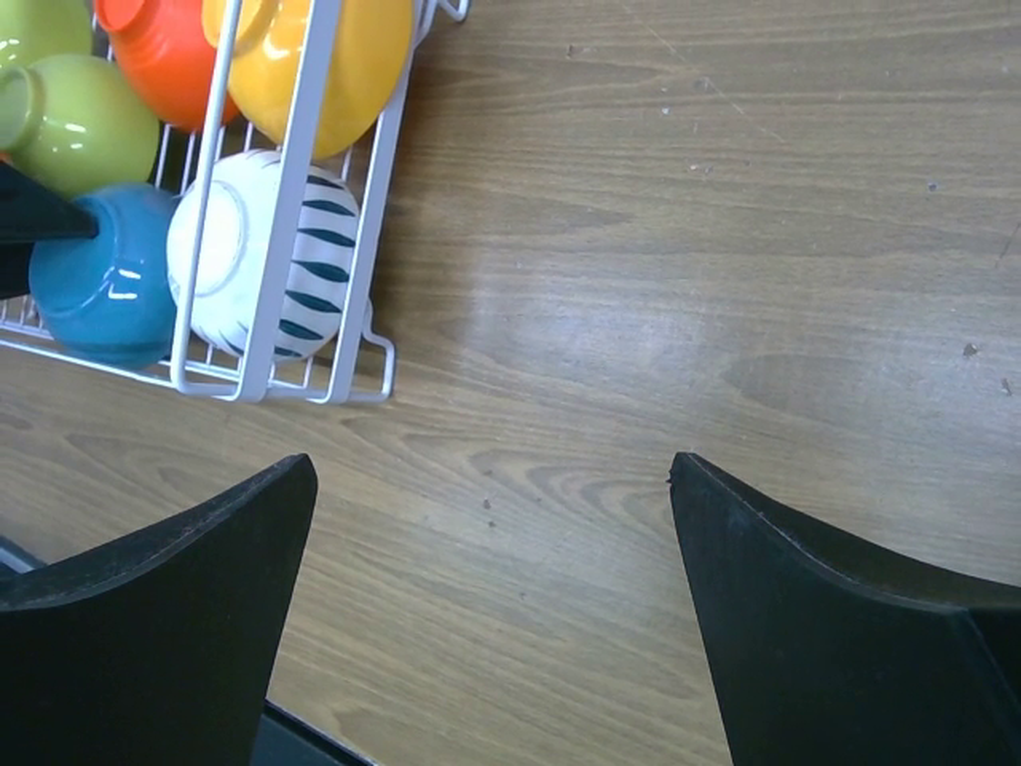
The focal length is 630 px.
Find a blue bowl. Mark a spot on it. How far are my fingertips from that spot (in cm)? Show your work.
Where the fingertips would meet: pixel (489, 469), depth ~ 14.9 cm
Blue bowl: pixel (101, 291), depth ~ 33.7 cm
Ahead = object depth - fingertip depth = 33.7 - 14.9 = 18.8 cm
Right of the fingertips ~ -21.9 cm
Down from the fingertips ~ -7.1 cm
Straight-line distance = sqrt(ahead**2 + right**2 + down**2) = sqrt(18.8**2 + (-21.9)**2 + (-7.1)**2) = 29.7 cm
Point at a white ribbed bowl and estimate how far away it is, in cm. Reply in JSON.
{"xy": [246, 179], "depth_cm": 29.3}
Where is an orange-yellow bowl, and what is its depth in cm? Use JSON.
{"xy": [377, 27], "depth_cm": 28.5}
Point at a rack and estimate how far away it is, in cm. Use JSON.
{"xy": [264, 379], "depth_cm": 27.1}
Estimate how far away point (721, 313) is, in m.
0.285
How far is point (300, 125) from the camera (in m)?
0.265
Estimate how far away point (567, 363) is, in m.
0.316
